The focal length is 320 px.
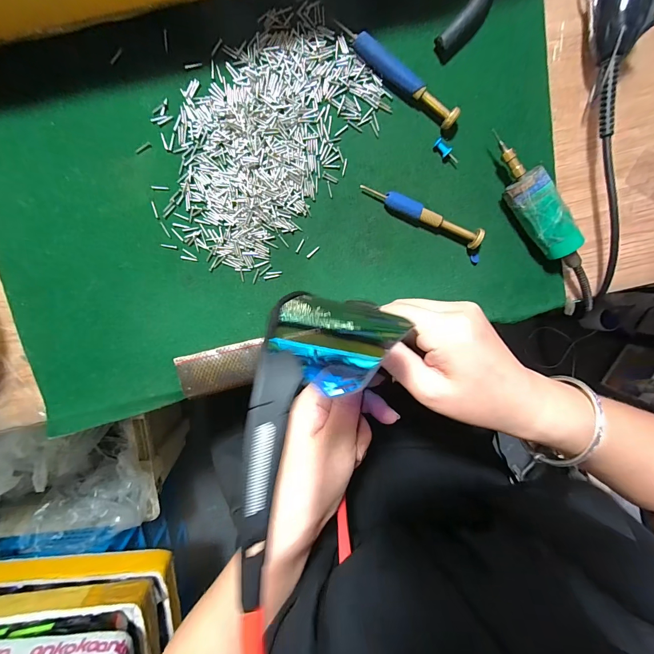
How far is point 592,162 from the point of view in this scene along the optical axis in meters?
0.253

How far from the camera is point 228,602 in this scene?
0.228 meters

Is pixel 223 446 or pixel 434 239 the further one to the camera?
pixel 223 446

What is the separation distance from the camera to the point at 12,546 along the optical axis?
2.296 feet

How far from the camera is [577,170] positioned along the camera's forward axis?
0.254 m

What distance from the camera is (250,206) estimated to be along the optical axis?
0.237m

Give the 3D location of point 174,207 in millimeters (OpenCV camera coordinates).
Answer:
(-112, -88, 238)

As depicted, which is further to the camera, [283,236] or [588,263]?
[588,263]

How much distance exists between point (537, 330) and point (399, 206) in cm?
110.2

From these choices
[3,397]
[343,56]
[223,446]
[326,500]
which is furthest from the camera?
[223,446]

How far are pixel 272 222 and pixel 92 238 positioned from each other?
0.131 meters

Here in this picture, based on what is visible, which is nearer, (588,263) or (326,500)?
(326,500)

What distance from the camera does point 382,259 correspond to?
0.253m

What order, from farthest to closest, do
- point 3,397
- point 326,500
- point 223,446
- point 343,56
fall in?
point 223,446 > point 3,397 > point 343,56 > point 326,500

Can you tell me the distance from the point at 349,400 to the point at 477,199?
18.2 centimetres

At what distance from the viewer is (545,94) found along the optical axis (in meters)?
0.241

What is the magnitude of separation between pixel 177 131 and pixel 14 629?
80.4cm

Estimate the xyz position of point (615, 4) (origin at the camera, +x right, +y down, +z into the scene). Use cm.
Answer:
(19.2, -21.5, 21.5)

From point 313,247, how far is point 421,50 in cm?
15.9

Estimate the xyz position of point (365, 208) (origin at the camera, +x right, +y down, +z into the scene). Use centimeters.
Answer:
(2.9, -9.1, 24.7)

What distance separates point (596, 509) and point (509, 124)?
0.268m

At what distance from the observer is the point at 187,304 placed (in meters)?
0.249

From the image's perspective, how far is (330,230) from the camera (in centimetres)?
24.8
